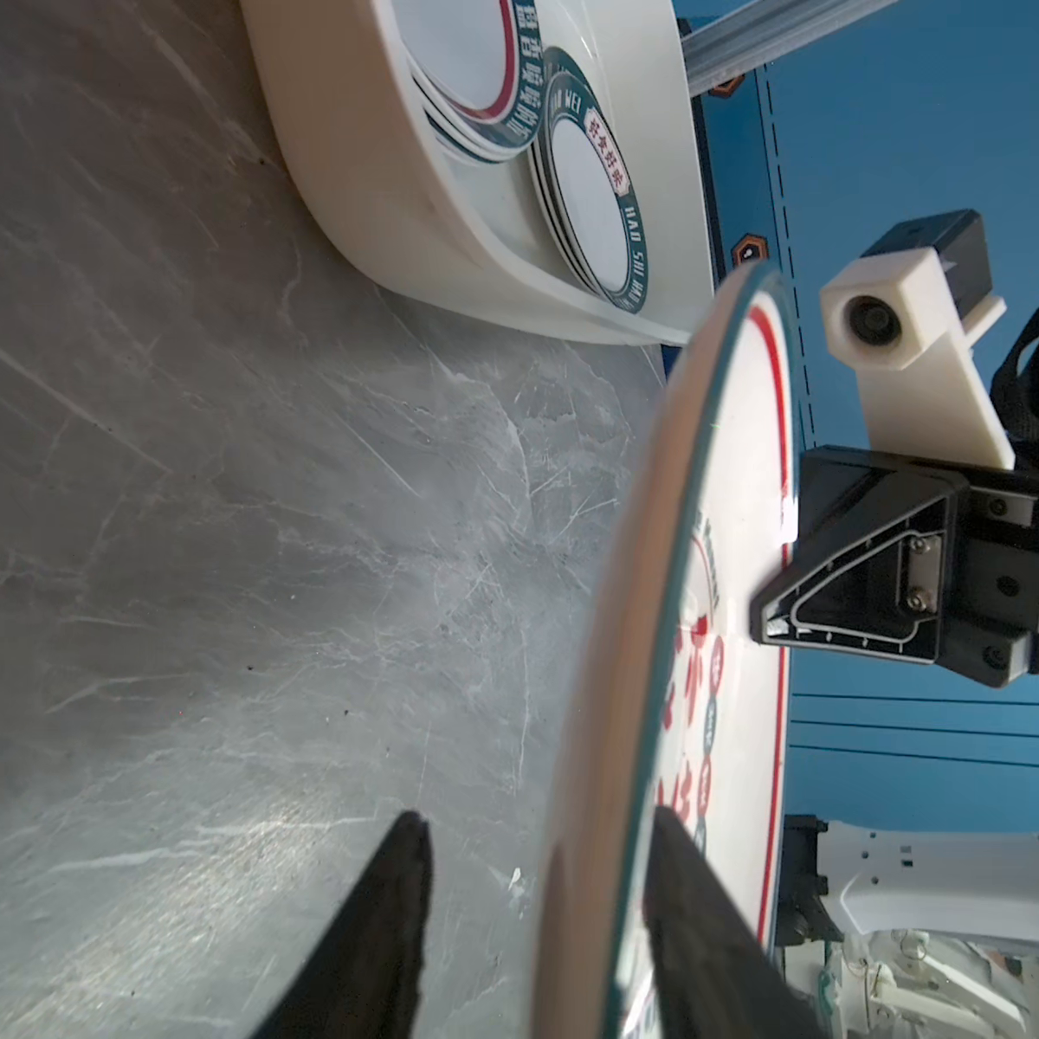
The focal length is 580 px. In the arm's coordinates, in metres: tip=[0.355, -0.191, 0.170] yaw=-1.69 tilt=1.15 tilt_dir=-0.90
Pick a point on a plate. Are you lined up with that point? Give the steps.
Plate: pixel (723, 708)
Where the gripper would land if lowered straight down: (83, 765)
Gap right in the picture ≈ 0.116 m
Gap up in the picture ≈ 0.013 m
Picture right, in the arm's axes = (cos(yaw), sin(yaw)) = (cos(-1.69), sin(-1.69)) = (-0.119, -0.993)
Picture up, in the arm's axes = (-sin(yaw), cos(yaw)) = (0.993, -0.119)
Move = gap right × picture right + gap up × picture up = 0.116 × (-0.119, -0.993) + 0.013 × (0.993, -0.119) = (-0.001, -0.117) m
New position = tip + move = (0.355, -0.191) + (-0.001, -0.117) = (0.354, -0.308) m
Distance to move = √((-0.001)² + (-0.117)²) = 0.117 m
Lined up (within 0.02 m)? 0.117 ≥ 0.02, so no
